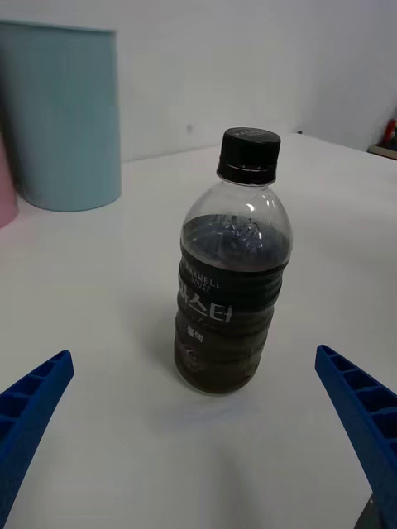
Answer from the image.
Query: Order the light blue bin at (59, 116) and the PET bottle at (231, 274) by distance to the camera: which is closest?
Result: That's the PET bottle.
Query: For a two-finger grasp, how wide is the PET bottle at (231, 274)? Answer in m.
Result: Best guess: 0.063 meters.
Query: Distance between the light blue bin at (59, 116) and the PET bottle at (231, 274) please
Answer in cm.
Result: I'd say 33.9 centimeters.
